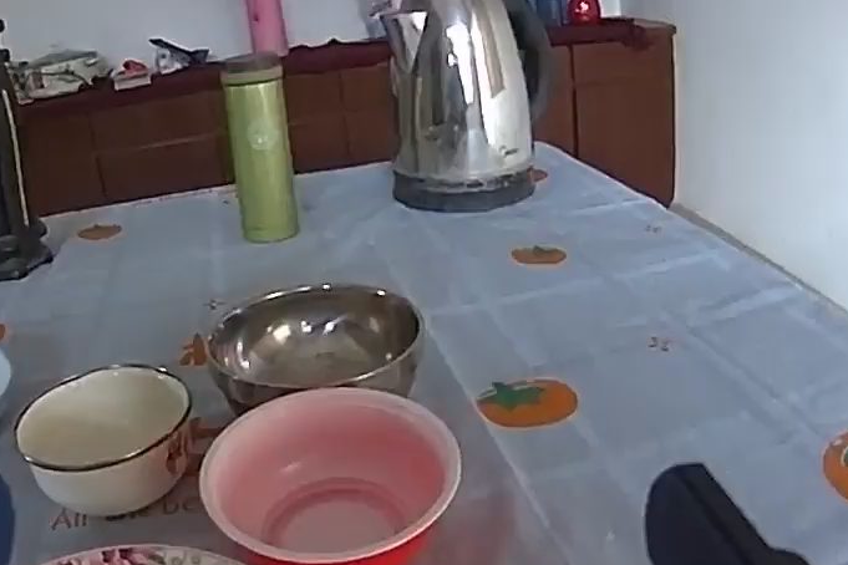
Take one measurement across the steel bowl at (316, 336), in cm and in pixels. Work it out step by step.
True span: about 12.8 cm
Edge pixels: (208, 356), (424, 333)
Span in the image = sqrt((424 - 208)^2 + (356 - 333)^2) = 217 px
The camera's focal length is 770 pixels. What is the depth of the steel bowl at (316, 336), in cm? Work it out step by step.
Distance from the camera = focal length * true span / span in the image = 770 * 12.8 / 217 = 45.4 cm
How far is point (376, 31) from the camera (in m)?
2.769
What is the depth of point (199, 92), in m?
2.409
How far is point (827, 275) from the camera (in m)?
1.847
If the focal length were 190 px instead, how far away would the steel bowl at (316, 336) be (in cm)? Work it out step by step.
Distance from the camera = focal length * true span / span in the image = 190 * 12.8 / 217 = 11.2 cm
